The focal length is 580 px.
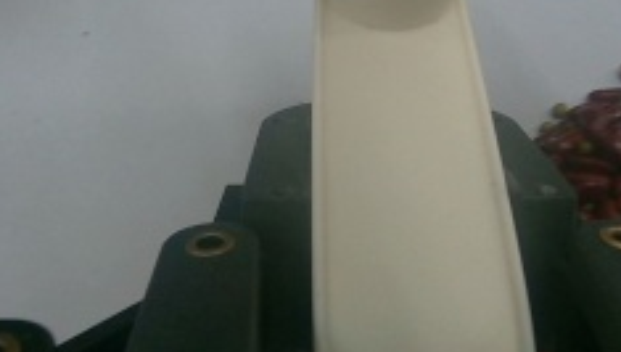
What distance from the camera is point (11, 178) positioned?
0.640ft

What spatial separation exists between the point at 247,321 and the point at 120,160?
0.149m

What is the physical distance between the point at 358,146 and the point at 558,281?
3.3 centimetres

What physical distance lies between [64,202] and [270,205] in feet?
0.424

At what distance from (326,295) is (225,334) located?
1.5 cm

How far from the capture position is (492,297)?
0.222 feet

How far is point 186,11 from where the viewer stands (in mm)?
242

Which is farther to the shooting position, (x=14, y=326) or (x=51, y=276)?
(x=51, y=276)

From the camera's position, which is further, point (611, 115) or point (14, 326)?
point (611, 115)

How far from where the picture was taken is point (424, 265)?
0.232 feet

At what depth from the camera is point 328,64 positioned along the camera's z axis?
8.9 centimetres

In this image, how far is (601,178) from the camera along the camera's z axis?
0.564 ft

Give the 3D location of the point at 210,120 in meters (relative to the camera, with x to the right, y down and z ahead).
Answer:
(-0.035, -0.020, 0.205)

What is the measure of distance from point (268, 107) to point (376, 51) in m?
0.121

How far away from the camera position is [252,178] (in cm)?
8.6

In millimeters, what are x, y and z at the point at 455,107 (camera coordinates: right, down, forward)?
(21, -10, 83)

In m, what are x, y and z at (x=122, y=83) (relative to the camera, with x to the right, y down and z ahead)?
(-0.070, -0.035, 0.219)

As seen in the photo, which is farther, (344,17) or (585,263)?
(344,17)

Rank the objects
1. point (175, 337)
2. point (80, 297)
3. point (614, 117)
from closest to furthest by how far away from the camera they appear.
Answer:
point (175, 337), point (80, 297), point (614, 117)

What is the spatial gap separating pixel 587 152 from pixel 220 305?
0.154 m

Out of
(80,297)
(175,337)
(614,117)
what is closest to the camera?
(175,337)

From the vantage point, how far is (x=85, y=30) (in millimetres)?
239

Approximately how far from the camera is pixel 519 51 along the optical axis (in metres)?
0.216
